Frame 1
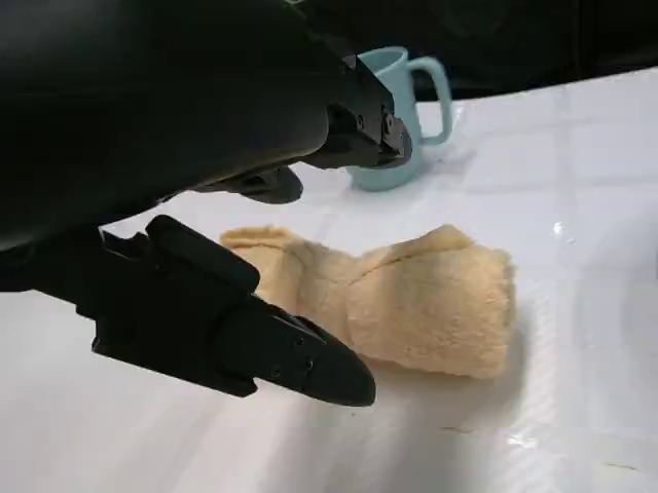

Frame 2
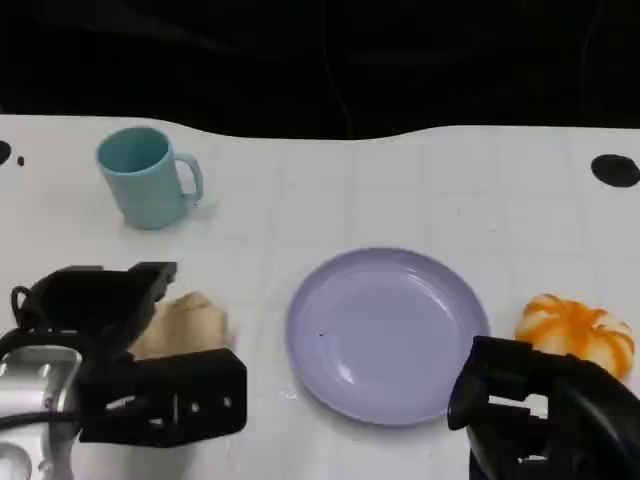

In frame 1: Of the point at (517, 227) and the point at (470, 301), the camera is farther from the point at (517, 227).
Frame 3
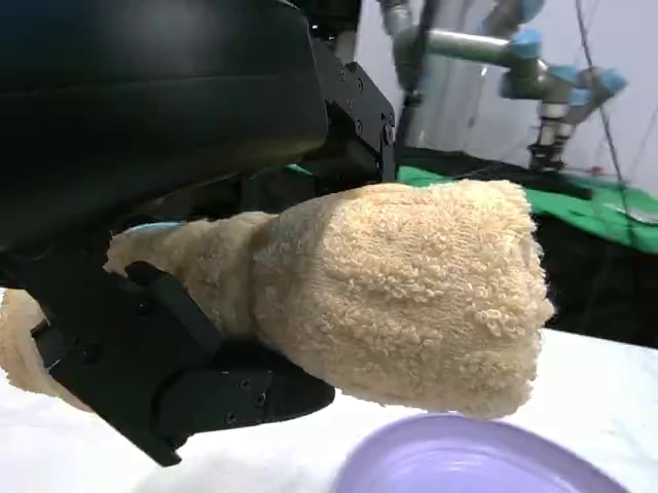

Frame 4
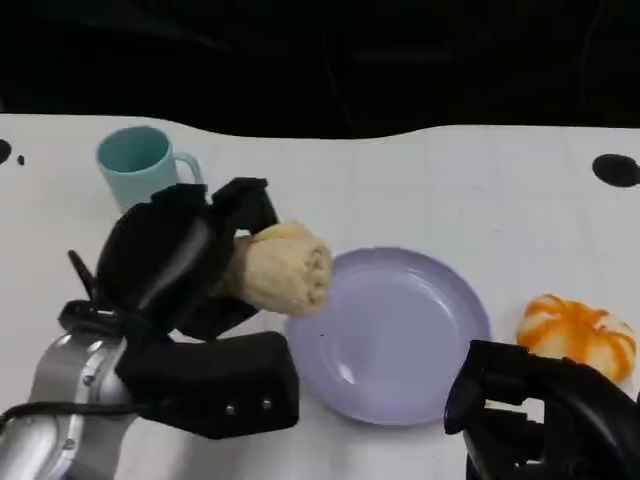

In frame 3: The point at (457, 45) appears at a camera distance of 43.5 in.
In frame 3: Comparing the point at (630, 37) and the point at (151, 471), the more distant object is the point at (630, 37).
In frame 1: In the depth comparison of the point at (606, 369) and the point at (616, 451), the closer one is the point at (616, 451).
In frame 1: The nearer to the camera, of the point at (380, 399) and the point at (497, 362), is the point at (497, 362).
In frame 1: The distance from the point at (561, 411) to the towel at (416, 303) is 3.0 in.
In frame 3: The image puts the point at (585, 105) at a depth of 46.3 in.
